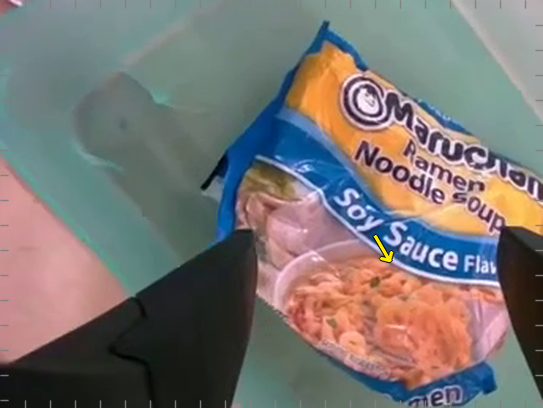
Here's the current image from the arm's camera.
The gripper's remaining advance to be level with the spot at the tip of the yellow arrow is 6 centimetres.
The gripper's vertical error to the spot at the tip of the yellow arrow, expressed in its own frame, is 4 centimetres down.
